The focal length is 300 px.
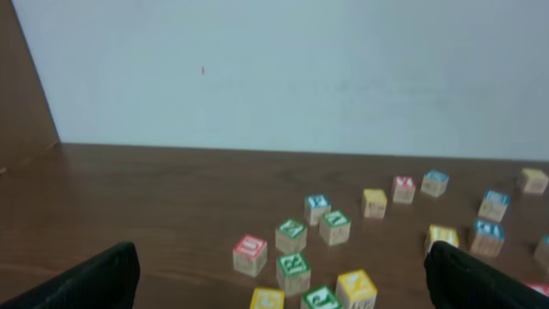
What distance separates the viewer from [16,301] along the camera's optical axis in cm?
6.1

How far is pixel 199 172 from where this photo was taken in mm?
563

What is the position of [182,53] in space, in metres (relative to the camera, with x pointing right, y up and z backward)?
(-0.179, 0.197, -0.580)

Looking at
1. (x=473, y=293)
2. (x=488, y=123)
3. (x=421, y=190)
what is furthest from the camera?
(x=488, y=123)

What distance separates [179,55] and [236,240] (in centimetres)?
38.4

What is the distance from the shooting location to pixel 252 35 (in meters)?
0.553

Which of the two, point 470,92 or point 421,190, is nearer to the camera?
point 421,190

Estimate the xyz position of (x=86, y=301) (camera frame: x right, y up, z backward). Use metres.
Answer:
(-0.046, -0.036, -0.073)

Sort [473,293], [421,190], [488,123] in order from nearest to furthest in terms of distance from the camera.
[473,293], [421,190], [488,123]

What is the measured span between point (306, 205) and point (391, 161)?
0.888 feet

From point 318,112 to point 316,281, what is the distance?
1.166ft

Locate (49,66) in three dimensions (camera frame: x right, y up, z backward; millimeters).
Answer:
(-465, 183, -618)

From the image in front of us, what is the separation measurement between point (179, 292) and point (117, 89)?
473mm

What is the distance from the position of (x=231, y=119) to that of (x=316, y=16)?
10.22 inches

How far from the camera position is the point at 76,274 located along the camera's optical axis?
7.1 centimetres

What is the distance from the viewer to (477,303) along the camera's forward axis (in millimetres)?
68

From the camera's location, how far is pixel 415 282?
1.099ft

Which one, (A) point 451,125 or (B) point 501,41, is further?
(A) point 451,125

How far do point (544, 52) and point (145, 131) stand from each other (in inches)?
31.36

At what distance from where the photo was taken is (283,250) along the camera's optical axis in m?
0.376

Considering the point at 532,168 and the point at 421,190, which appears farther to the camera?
the point at 532,168

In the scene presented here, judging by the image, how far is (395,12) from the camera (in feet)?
1.686

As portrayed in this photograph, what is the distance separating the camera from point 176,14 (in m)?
0.550
